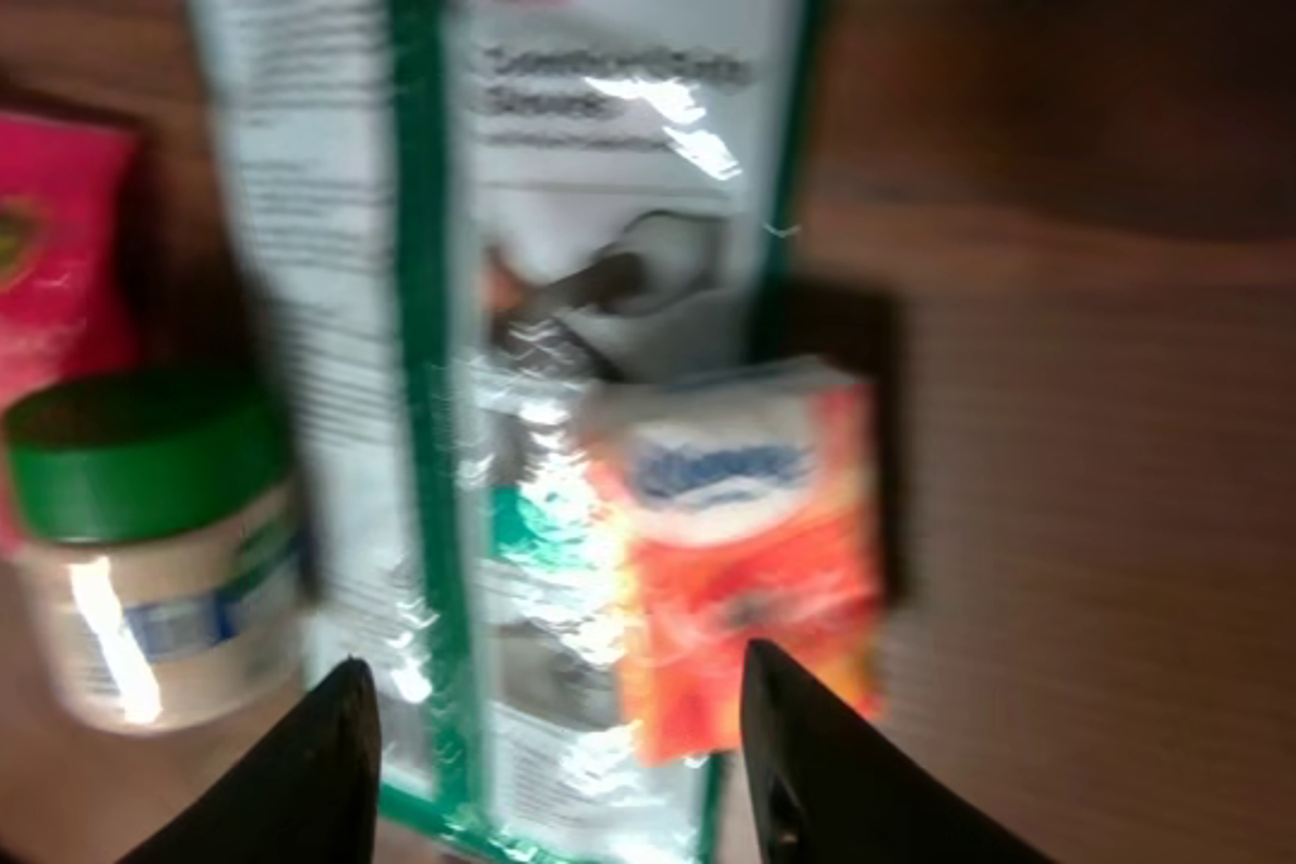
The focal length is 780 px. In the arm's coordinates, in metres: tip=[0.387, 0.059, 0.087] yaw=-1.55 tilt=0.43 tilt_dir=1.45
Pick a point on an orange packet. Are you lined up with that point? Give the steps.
Orange packet: at (730, 466)
Going straight down, the gripper lands at: (663, 527)
Offset right in the image ≈ 0.009 m
Offset up in the image ≈ 0.011 m
Image right, in the arm's axes = (cos(yaw), sin(yaw)) = (cos(-1.55), sin(-1.55)) = (0.021, -1.000)
Image up, in the arm's axes = (-sin(yaw), cos(yaw)) = (1.000, 0.021)
Move = offset right * image right + offset up * image up = 0.009 * (0.021, -1.000) + 0.011 * (1.000, 0.021) = (0.011, -0.009) m
Goal = tip + move = (0.387, 0.059) + (0.011, -0.009) = (0.398, 0.050) m
Distance to move = sqrt(0.011^2 + (-0.009)^2) = 0.014 m
Lined up (within 0.02 m)? 0.014 < 0.02, so yes
